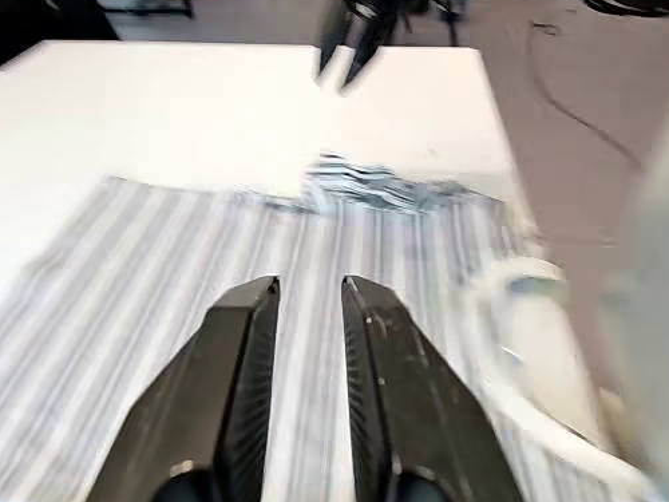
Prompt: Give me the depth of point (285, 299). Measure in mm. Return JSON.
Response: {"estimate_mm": 337}

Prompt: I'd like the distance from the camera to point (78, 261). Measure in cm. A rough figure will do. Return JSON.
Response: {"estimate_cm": 39}

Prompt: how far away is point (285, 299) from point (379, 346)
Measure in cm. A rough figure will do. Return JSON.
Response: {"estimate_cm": 27}

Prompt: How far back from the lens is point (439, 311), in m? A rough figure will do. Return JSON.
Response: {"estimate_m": 0.32}

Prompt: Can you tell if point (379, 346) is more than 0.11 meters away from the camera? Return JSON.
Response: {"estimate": false}

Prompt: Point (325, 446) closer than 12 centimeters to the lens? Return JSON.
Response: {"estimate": false}

